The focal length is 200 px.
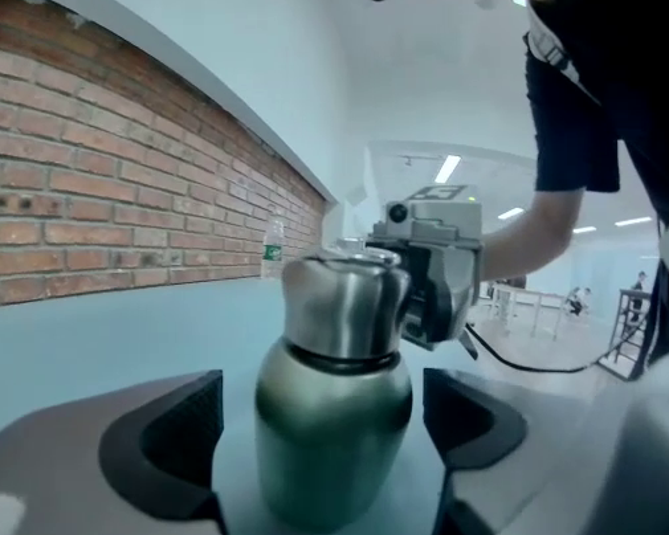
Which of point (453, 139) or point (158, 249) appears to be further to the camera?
point (453, 139)

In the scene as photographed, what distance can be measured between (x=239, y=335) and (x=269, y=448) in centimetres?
27.0

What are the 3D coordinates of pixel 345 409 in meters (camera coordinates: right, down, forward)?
(0.005, 0.061, 0.074)

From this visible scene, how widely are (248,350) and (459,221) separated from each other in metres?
0.309

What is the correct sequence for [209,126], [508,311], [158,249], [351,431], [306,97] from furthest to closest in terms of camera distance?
[508,311] > [306,97] > [209,126] > [158,249] > [351,431]

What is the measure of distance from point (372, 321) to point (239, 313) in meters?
0.421

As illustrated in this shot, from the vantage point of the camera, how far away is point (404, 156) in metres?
3.264

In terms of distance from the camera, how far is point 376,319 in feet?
0.263

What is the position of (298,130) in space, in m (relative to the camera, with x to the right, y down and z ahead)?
(-0.179, -0.713, 0.928)

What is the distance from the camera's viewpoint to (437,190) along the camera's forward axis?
17.2cm

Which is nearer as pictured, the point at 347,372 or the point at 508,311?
the point at 347,372

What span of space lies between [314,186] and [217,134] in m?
0.826

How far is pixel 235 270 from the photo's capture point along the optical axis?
80.7cm

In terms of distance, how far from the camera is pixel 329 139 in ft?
4.463

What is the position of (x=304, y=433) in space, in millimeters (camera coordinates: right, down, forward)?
(-13, 74, 72)

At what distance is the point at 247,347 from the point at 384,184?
199.07 inches

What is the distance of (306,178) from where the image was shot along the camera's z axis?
1.247 meters

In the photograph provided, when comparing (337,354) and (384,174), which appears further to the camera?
(384,174)

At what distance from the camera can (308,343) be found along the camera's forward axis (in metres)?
0.085

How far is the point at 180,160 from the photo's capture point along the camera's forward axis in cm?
49.8

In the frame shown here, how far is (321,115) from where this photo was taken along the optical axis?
3.840 ft

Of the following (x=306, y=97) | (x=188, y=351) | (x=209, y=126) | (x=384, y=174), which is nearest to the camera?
(x=188, y=351)

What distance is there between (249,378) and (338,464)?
178mm
